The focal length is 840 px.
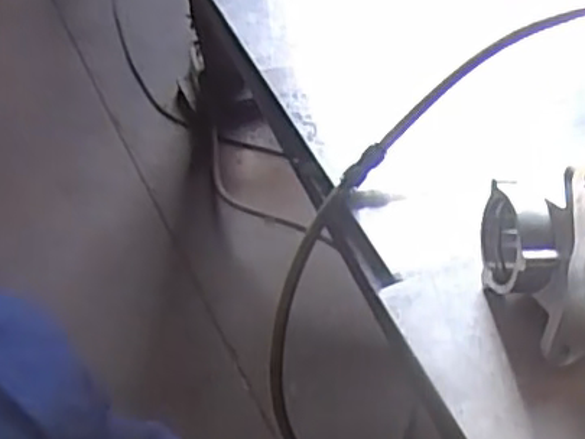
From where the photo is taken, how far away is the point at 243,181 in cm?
146.1

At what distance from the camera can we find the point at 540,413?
53.9cm

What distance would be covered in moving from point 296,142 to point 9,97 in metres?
1.167

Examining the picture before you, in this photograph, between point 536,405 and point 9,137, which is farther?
point 9,137

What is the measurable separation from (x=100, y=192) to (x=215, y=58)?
31.8 cm

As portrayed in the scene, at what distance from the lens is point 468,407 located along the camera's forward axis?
1.803 ft

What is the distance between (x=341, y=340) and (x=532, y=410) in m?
0.578

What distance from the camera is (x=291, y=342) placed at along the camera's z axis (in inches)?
44.25

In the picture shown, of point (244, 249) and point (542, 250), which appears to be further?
point (244, 249)

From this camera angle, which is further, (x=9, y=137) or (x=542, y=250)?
(x=9, y=137)

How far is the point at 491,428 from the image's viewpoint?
0.541m

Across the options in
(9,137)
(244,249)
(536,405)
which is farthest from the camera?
(9,137)

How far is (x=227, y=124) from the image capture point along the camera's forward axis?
145.8cm

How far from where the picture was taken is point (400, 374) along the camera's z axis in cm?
104.9

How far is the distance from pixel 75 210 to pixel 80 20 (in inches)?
23.92

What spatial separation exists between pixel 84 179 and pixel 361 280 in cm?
101.9

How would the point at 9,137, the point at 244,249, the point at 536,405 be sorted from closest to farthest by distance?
the point at 536,405, the point at 244,249, the point at 9,137

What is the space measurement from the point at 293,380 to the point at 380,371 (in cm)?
11.9

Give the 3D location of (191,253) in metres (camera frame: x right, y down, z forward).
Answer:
(-0.158, 0.055, 1.372)

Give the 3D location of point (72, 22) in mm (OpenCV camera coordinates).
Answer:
(-485, -440, 1983)

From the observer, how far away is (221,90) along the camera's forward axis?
1.451 metres

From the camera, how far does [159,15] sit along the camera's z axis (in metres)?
1.677

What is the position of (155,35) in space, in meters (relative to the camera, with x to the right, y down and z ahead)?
(-0.255, -0.348, 1.657)
